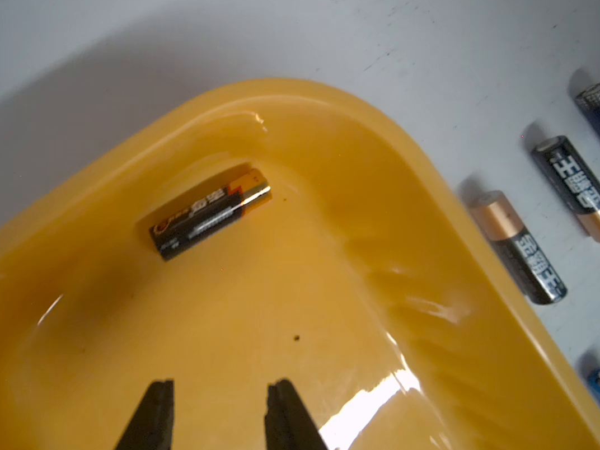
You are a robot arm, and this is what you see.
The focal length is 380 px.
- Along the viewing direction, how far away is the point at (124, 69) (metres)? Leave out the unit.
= 0.143
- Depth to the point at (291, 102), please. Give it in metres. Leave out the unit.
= 0.097
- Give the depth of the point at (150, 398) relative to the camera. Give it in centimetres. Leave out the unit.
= 8.4
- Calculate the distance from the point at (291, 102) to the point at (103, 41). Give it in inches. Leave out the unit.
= 4.0
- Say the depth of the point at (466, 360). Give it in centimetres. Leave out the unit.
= 14.9
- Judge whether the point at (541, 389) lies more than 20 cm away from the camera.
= No.
